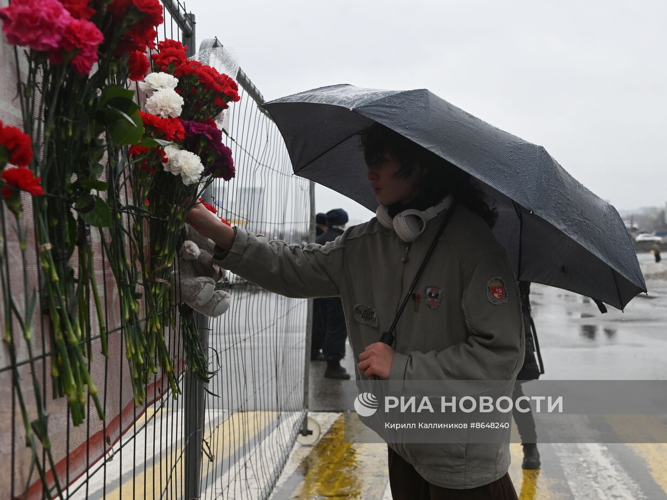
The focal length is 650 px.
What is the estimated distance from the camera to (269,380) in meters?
4.36

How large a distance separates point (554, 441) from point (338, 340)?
10.00 feet

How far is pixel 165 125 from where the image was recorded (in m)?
1.70

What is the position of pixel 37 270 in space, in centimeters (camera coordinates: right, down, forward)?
(-61, 4, 135)

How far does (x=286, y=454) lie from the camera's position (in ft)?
15.1

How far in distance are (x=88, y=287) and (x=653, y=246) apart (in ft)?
185

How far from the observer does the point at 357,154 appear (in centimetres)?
293

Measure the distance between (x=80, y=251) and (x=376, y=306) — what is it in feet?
3.90

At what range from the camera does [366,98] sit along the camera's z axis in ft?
6.85

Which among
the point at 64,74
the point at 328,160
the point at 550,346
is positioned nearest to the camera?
the point at 64,74

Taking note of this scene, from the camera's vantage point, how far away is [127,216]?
5.69ft

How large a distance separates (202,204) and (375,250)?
2.16 ft

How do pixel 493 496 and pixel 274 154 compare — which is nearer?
pixel 493 496

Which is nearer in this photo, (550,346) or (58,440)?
(58,440)

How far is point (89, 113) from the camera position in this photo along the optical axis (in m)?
1.37

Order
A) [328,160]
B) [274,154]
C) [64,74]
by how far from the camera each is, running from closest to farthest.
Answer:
[64,74]
[328,160]
[274,154]

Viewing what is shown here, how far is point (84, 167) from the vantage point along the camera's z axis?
142cm

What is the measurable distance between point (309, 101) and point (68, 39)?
1.19 meters

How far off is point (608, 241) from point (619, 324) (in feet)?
38.3

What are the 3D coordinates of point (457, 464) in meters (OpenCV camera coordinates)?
(0.41, 0.71, 2.17)

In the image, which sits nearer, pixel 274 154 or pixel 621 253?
pixel 621 253

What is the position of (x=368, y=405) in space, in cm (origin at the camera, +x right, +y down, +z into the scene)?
(13, 56, 238)

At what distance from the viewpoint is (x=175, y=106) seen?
176 centimetres
